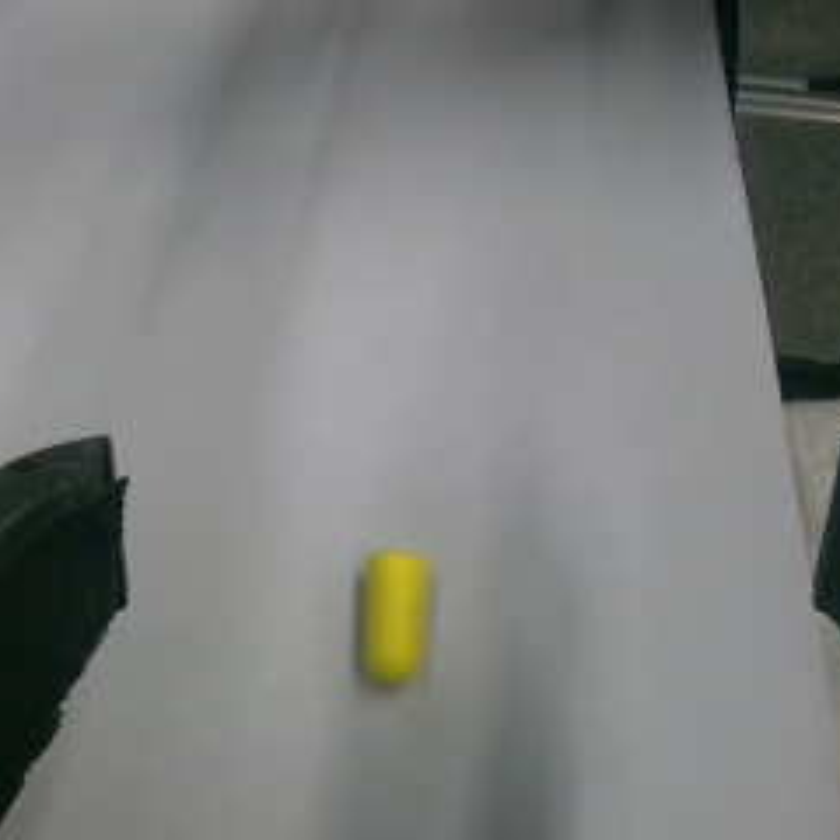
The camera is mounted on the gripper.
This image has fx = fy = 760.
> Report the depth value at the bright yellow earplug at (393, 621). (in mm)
149 mm
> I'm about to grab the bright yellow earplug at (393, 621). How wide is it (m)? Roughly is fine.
0.01 m
